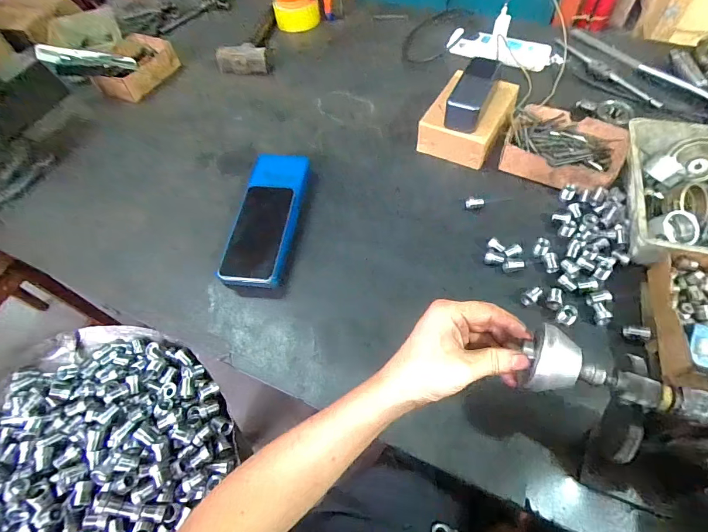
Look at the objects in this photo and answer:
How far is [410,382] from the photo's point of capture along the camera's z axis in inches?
11.75

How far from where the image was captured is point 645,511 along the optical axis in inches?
14.85

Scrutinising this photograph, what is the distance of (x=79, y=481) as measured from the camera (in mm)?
417

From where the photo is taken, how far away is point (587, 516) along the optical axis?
1.252ft

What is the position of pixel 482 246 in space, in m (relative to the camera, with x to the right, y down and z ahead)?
(0.190, -0.028, 0.563)

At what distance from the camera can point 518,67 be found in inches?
31.22

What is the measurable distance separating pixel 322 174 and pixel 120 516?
53.5cm

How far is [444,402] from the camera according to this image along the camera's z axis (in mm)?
437

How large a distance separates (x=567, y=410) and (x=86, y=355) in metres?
0.624

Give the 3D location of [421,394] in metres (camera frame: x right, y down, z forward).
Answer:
(0.052, 0.099, 0.294)

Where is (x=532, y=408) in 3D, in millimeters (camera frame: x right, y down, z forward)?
(199, 160, 427)

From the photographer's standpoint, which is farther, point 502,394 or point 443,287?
point 443,287

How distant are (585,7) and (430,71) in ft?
5.475

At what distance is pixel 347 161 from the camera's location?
0.688 m

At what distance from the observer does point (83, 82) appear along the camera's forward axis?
79.6 centimetres

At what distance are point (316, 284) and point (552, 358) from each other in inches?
12.74

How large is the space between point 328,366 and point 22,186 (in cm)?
64.2

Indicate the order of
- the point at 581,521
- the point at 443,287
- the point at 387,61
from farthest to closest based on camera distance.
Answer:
the point at 387,61 → the point at 443,287 → the point at 581,521

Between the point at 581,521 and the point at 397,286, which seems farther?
the point at 397,286

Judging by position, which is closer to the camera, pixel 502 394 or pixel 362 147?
pixel 502 394

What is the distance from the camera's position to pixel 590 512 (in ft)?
1.256

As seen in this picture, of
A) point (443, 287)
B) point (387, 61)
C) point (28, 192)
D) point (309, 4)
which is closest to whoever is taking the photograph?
point (443, 287)

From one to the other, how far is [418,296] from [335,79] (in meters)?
0.545
